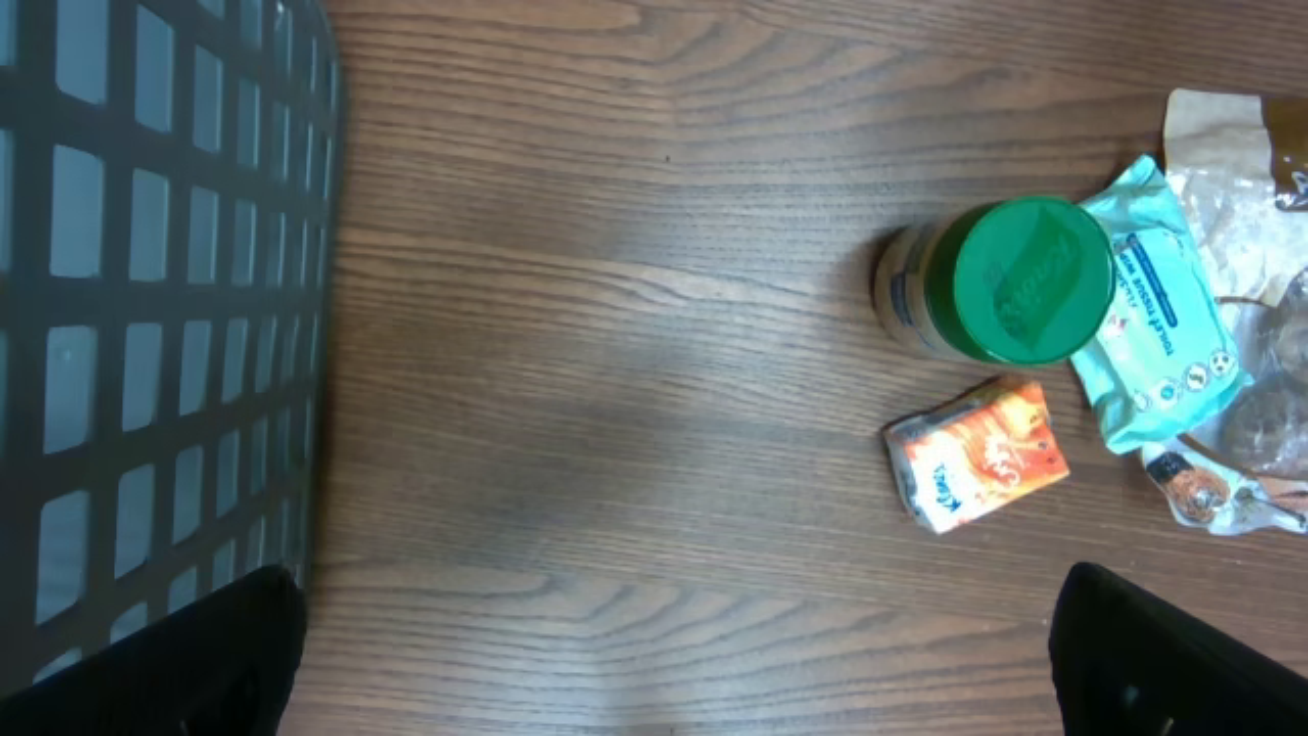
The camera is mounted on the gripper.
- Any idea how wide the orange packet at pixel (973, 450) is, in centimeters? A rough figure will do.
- 5 cm
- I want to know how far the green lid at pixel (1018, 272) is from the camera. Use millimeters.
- 239 mm
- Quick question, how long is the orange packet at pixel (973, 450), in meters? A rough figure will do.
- 0.08 m
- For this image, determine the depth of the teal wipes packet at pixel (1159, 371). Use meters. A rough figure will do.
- 0.31 m
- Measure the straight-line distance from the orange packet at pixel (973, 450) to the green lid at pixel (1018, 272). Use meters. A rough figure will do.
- 0.11 m
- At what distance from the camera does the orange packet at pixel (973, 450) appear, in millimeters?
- 316 mm
